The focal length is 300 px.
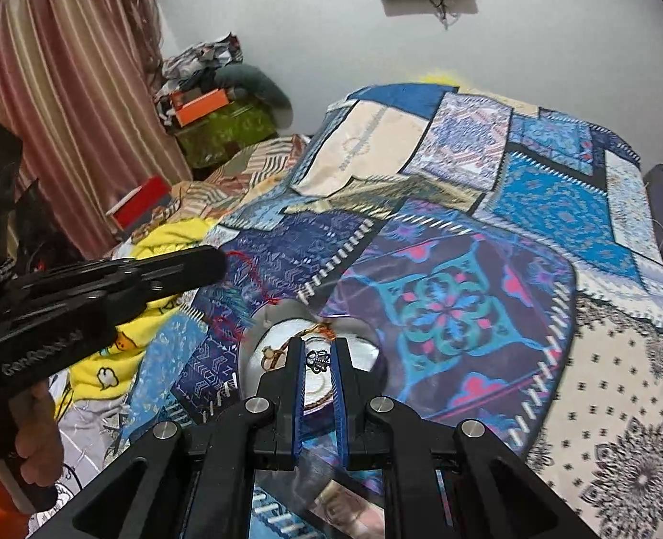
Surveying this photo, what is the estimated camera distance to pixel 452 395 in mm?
178

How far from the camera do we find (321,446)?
16.9cm

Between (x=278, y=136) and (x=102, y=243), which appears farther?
(x=278, y=136)

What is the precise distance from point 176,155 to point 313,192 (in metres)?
1.57

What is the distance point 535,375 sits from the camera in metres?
0.16

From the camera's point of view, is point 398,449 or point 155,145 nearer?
point 398,449

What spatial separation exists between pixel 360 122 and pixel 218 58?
129.9 centimetres

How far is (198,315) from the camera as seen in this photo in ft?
1.11

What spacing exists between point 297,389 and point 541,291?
0.22m

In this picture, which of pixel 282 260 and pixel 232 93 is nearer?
pixel 282 260

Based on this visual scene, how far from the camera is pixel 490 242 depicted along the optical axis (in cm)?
24.5

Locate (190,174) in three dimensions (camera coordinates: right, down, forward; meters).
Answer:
(-0.908, -0.623, 1.696)

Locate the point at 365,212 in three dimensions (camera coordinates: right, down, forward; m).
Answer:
(0.038, -0.062, 0.319)

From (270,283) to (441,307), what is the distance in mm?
157

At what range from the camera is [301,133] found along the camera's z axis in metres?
1.69

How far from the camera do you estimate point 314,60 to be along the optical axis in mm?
1286

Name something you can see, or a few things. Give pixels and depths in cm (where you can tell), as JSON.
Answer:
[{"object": "red thread", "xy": [252, 273]}, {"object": "heart-shaped box", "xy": [363, 349], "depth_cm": 18.6}, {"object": "striped curtain", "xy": [58, 101]}, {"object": "small silver charm", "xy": [319, 361], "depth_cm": 18.4}, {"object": "patchwork quilt", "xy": [445, 312], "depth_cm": 21.1}]

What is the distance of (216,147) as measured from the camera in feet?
4.72
